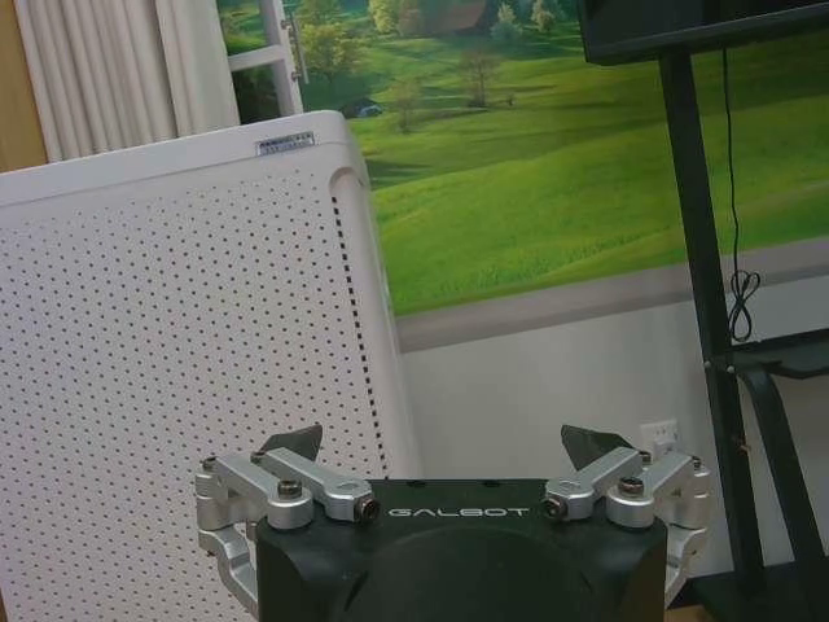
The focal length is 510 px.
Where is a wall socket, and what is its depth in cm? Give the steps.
Pixel: (661, 437)
Endpoints: (641, 439), (678, 439)
Apparent span = 678 − 641 = 37 px
Real span ≈ 7.8 cm
Depth = focal length × real span / apparent span = 510 × 7.8 / 37 = 107.5 cm
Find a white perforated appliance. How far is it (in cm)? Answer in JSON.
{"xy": [194, 311], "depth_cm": 62.2}
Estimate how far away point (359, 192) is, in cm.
64.9
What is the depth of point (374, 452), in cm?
62.8
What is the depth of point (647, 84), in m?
1.085
